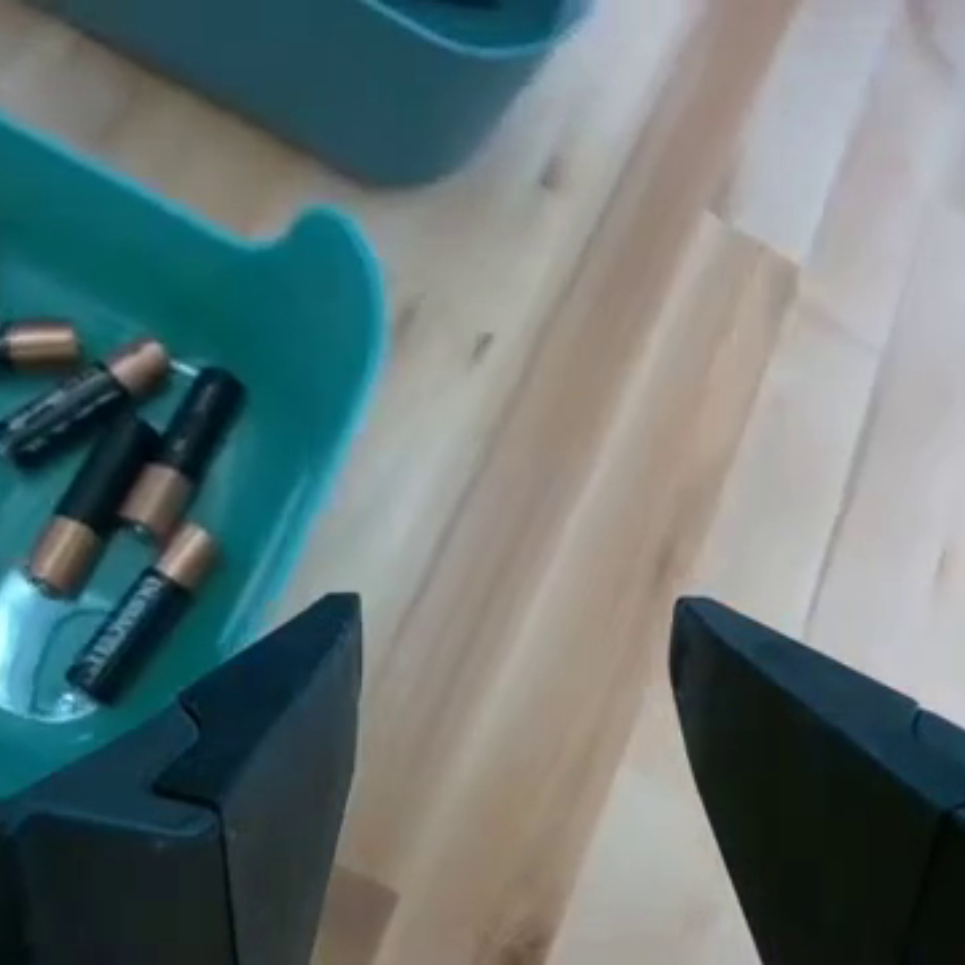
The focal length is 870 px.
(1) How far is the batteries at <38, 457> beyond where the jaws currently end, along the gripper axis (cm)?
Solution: 11.5 cm more.
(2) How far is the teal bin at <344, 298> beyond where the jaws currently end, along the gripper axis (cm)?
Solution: 10.3 cm more.
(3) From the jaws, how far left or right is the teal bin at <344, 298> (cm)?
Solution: 3.3 cm left, approximately.
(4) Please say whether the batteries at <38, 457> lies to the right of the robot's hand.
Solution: no
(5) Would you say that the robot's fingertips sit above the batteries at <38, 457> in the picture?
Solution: No.
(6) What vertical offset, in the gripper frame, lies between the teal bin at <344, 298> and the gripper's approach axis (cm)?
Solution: Just 2.9 cm up.
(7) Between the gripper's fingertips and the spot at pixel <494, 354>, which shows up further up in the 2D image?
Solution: In the 2D image, the spot at pixel <494, 354> appears further up.
